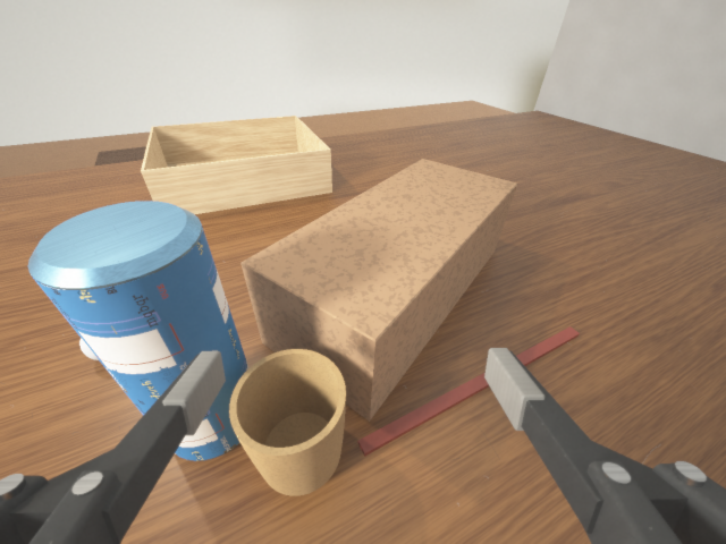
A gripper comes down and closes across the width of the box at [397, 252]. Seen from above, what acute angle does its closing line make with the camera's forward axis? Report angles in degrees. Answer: 54 degrees
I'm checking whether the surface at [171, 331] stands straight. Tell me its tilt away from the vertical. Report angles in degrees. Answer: 0 degrees
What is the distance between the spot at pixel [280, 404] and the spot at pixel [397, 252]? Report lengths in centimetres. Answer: 11.5 cm
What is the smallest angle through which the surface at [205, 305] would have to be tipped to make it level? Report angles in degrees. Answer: 90 degrees
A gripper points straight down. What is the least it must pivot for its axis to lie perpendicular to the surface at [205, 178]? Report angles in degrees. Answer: 90 degrees
